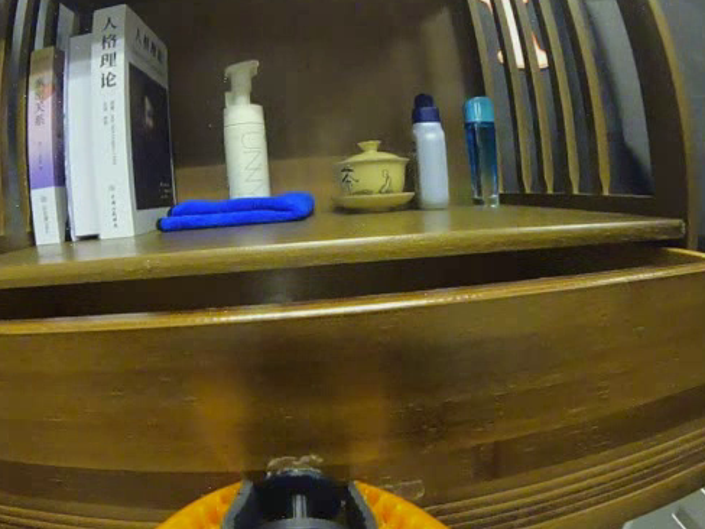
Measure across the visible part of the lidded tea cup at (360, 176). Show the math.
Actual span ≈ 7.1 cm
Edges: (335, 176), (406, 176)
Span in the image = 406 − 335 = 71 px
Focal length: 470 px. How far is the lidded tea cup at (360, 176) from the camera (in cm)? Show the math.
Distance = focal length × actual span / span in the image = 470 × 7.1 / 71 = 47.0 cm
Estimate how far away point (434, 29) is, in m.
0.52
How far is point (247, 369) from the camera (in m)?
0.14
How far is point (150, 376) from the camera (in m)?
0.14
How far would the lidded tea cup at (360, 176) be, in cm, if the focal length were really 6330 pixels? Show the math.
Distance = focal length × actual span / span in the image = 6330 × 7.1 / 71 = 633.0 cm
